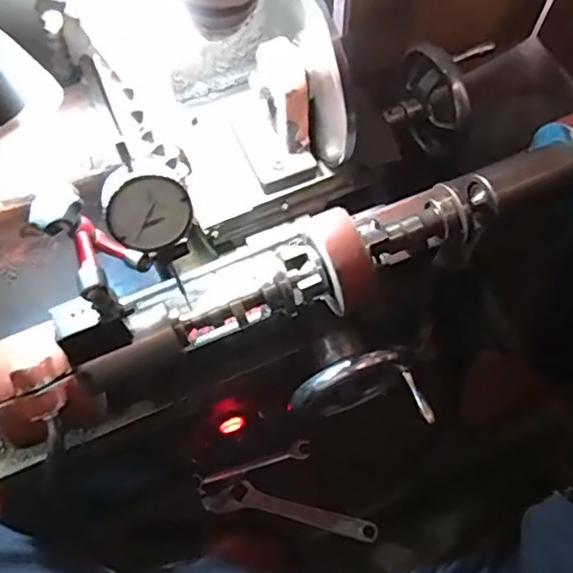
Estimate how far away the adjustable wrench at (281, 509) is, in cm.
91.4
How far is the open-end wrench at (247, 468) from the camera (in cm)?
93.9
